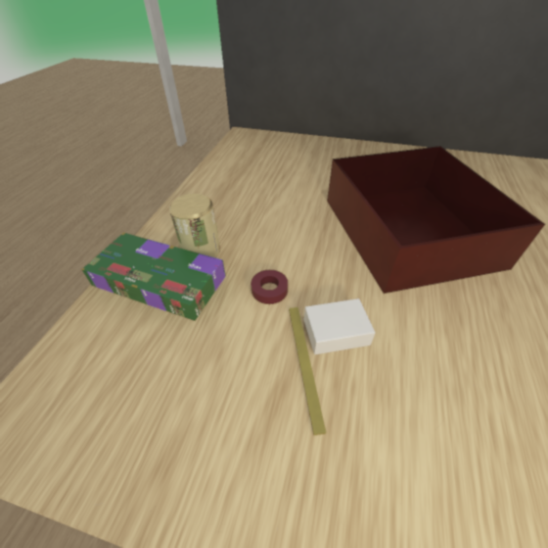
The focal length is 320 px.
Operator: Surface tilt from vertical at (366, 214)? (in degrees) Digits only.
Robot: 1
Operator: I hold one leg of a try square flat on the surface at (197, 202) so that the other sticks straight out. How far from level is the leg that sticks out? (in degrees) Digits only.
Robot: 90
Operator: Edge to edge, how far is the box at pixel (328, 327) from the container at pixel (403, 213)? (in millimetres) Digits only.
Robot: 66
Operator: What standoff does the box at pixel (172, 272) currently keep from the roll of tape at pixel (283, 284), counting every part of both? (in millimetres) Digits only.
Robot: 54
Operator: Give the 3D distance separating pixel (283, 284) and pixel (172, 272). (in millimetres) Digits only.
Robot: 184
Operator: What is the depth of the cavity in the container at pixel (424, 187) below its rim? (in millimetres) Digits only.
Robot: 99
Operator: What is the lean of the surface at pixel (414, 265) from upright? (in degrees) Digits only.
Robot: 0
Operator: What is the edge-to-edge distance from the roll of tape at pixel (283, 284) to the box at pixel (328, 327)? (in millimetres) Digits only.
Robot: 52
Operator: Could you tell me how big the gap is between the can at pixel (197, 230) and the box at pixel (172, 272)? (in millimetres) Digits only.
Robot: 6
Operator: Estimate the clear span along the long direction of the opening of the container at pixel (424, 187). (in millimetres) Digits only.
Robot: 281
